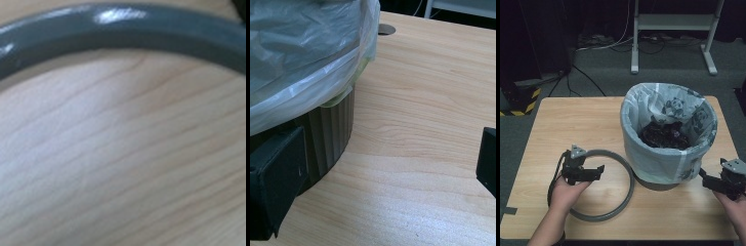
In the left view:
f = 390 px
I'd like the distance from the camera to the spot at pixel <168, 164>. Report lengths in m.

0.178

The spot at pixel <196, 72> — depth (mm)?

202

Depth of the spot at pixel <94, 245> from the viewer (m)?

0.157

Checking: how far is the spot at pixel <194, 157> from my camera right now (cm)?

18.1

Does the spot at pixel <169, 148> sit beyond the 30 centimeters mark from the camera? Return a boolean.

false

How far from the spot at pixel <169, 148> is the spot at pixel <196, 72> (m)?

0.046

